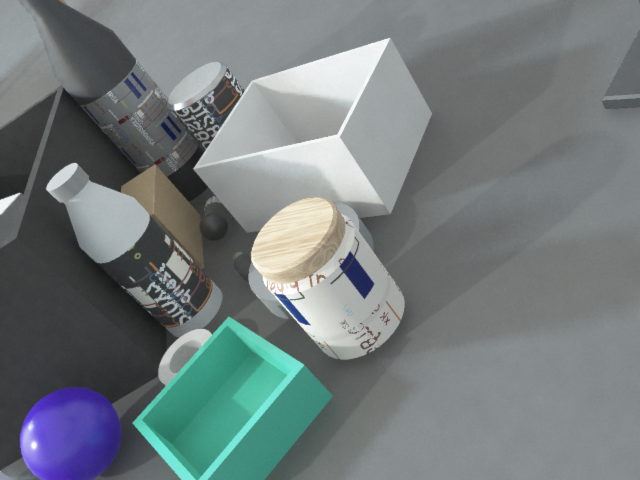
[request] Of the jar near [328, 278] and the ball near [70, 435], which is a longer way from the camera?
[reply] ball
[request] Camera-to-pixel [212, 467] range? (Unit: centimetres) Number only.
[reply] 43.6
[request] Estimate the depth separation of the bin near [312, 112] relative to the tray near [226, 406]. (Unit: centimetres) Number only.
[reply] 18.4
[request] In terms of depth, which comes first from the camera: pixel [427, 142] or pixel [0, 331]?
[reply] pixel [0, 331]
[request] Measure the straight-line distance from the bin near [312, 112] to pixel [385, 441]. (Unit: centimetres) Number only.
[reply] 37.5
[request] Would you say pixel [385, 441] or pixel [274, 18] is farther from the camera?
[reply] pixel [274, 18]
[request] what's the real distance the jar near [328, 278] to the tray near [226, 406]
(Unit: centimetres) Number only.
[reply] 14.9
